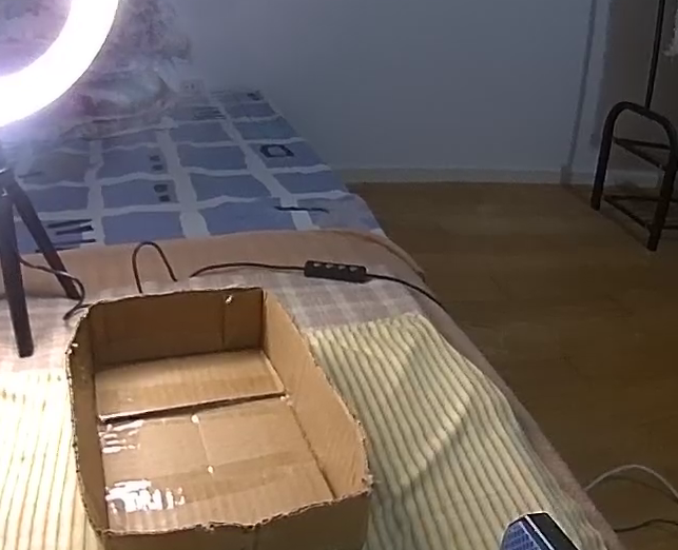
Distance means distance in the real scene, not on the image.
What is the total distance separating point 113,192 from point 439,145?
4.301 feet

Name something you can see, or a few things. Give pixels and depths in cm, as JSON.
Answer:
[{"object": "open cardboard box", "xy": [213, 430], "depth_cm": 47.9}]

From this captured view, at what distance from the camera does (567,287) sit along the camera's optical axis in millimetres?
1520

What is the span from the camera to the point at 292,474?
443mm

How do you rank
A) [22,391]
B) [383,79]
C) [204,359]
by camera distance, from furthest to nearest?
[383,79], [204,359], [22,391]

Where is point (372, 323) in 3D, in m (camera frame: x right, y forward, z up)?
(0.033, 0.633, -0.047)

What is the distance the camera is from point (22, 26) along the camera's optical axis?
3.590 ft

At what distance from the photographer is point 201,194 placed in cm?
99.2

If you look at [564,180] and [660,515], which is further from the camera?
[564,180]

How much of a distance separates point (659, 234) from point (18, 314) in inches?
68.49

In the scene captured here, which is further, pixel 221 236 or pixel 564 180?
pixel 564 180

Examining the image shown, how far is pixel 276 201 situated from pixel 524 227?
1.078 m

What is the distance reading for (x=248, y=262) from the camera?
2.447 ft

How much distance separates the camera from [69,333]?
0.594 meters

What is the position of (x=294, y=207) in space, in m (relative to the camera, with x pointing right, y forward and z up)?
(-0.064, 0.957, 0.100)

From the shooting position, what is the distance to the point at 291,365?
515 millimetres

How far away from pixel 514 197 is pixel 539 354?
91.7cm

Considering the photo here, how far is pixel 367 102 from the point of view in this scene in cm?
193.8
